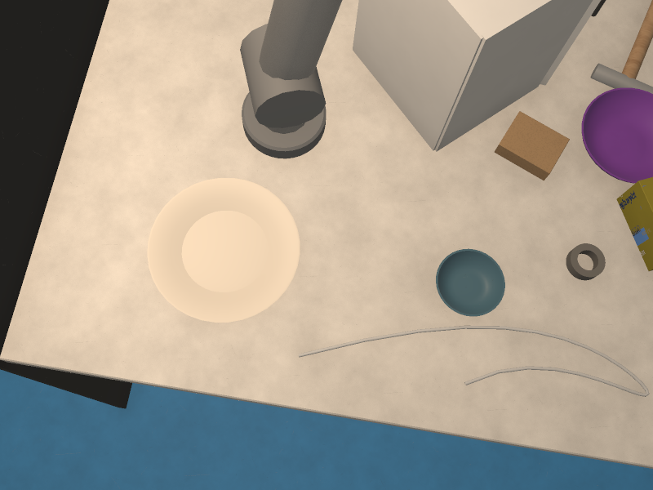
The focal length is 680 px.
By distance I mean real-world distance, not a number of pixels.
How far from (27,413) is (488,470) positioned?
1148mm

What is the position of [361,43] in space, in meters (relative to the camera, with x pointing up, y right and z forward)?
(0.327, 0.056, 1.110)

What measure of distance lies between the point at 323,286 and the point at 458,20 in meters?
0.421

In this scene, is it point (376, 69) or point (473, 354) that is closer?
point (473, 354)

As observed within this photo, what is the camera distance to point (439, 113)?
1011mm

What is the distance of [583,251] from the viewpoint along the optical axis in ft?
3.421

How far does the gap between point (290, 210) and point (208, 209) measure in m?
0.125

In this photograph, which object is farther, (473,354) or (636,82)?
(636,82)

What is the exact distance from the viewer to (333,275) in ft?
3.383

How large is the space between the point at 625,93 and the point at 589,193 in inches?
7.11

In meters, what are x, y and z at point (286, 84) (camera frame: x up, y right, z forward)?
(0.215, -0.053, 0.917)

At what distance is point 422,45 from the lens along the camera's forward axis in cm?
94.2

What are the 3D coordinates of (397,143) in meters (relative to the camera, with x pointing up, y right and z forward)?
(0.164, 0.116, 1.104)

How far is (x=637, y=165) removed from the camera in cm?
110.4

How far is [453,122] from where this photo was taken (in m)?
1.022

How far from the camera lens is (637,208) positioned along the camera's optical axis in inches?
40.84

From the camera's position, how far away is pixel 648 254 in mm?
1041

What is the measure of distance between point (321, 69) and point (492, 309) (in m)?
0.483

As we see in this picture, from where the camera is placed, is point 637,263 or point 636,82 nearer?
point 637,263

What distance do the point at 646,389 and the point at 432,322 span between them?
322 millimetres

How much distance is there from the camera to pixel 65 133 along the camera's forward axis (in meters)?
1.075
